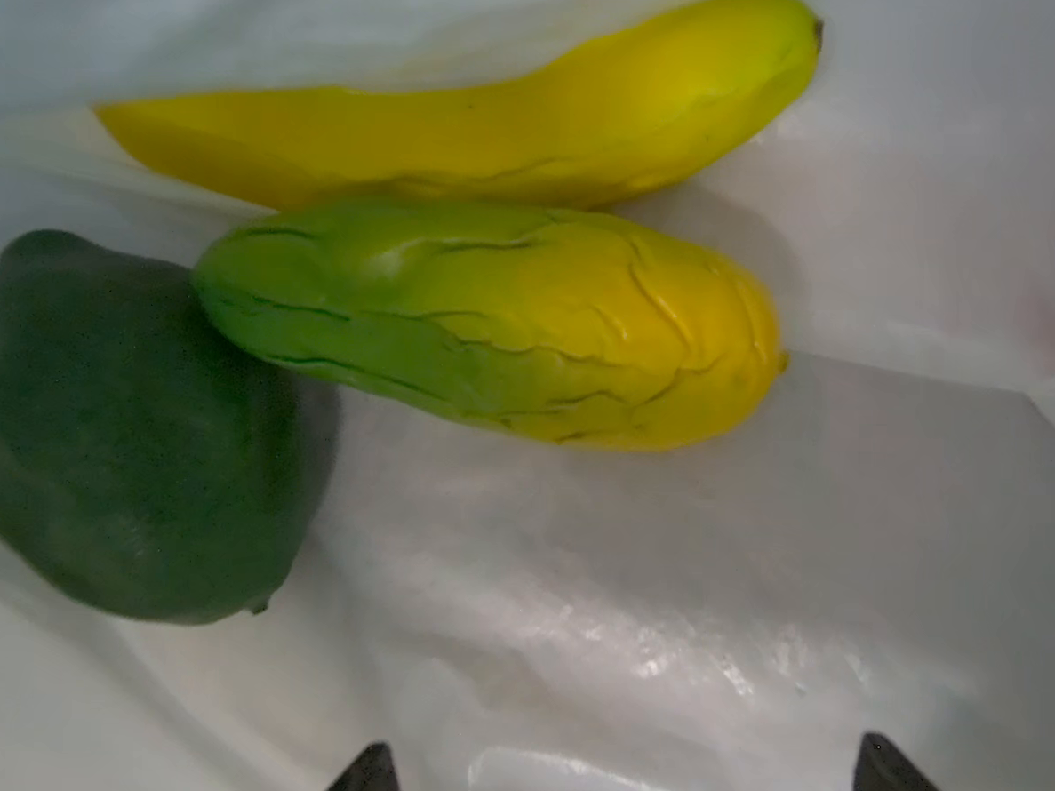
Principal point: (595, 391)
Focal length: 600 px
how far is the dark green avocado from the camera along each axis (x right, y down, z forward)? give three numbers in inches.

(-3.9, 0.1, 4.7)

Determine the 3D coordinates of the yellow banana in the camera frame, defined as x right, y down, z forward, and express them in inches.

(-1.1, -2.3, 5.1)

